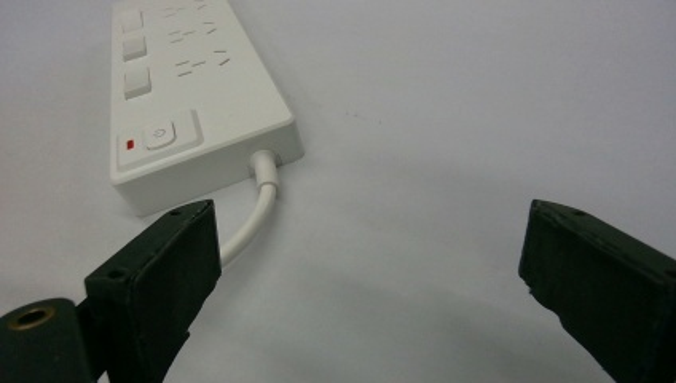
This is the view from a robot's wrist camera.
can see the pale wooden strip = nope
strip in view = yep
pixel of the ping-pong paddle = not in frame
